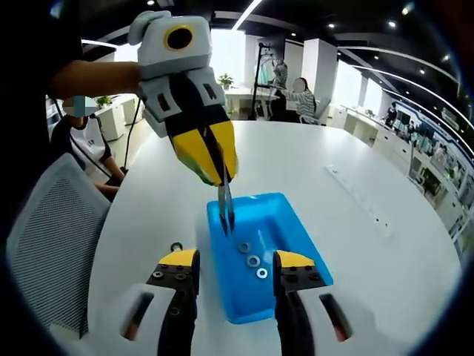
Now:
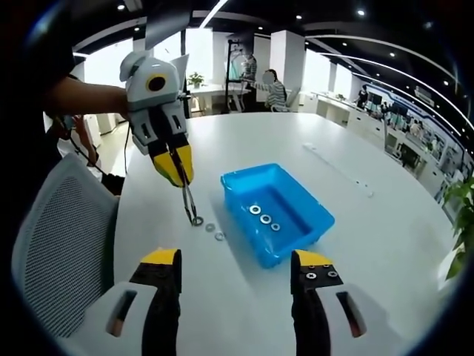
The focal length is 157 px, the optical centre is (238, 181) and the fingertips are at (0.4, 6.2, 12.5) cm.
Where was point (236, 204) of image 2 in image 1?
[220, 241]
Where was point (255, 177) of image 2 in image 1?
[253, 207]
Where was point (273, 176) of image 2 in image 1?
[276, 208]
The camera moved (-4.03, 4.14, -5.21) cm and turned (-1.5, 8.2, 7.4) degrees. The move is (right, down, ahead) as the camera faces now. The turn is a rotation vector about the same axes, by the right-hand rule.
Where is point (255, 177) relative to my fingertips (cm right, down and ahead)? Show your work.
Match in image 1: (253, 207)
Lens distortion: small
With the camera's turn undone = (253, 207) rotated by (1.5, -8.2, -7.4) degrees = (233, 202)
Disparity in y = 202 − 177 = 25 px
Pixels from centre = 202 − 181 = 21 px
Depth = (focal length × move down − pixels from centre × move ahead) / disparity = (157 × 4.14 − 21 × (-5.21)) / 25 = (649.98 − (-109.41)) / 25 = 759.39 / 25 = 30.4 cm
Right of the camera ≈ 3.5 cm
Down from the camera ≈ -0.7 cm
From the fingertips = (right, down, depth) − fingertips = (3.5, -0.7, 30.4) − (0.4, 6.2, 12.5) = (3.1, -6.9, 17.9) cm
Is that point where the fingertips would close? no
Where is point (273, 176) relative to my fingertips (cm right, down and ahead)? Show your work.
Match in image 1: (276, 208)
Lens distortion: small
With the camera's turn undone = (276, 208) rotated by (1.5, -8.2, -7.4) degrees = (256, 200)
Disparity in y = 200 − 176 = 24 px
Pixels from centre = 200 − 181 = 19 px
Depth = (focal length × move down − pixels from centre × move ahead) / disparity = (157 × 4.14 − 19 × (-5.21)) / 24 = (649.98 − (-98.99)) / 24 = 748.97 / 24 = 31.2 cm
Right of the camera ≈ 7.2 cm
Down from the camera ≈ -0.9 cm
From the fingertips = (right, down, depth) − fingertips = (7.2, -0.9, 31.2) − (0.4, 6.2, 12.5) = (6.8, -7.1, 18.7) cm
Is that point where the fingertips would close? no
